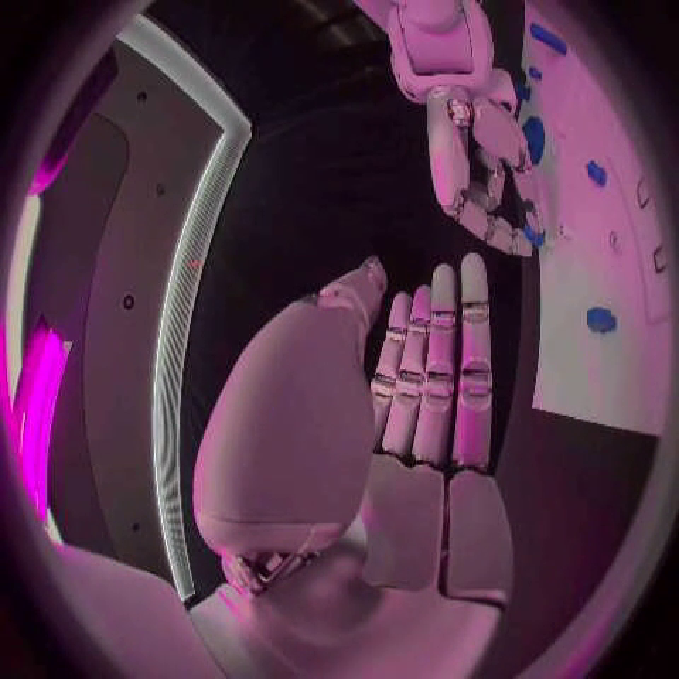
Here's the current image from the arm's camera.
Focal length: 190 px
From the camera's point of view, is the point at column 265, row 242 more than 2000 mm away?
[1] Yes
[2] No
2
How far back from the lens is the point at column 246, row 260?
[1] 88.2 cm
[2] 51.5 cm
1
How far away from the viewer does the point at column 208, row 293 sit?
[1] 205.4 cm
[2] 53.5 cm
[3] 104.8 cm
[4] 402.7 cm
3
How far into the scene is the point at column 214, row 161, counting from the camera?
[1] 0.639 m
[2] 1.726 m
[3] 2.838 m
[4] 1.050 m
4
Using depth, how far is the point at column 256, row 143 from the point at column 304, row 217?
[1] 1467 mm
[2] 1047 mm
2
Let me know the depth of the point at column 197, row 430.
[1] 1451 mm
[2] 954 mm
2
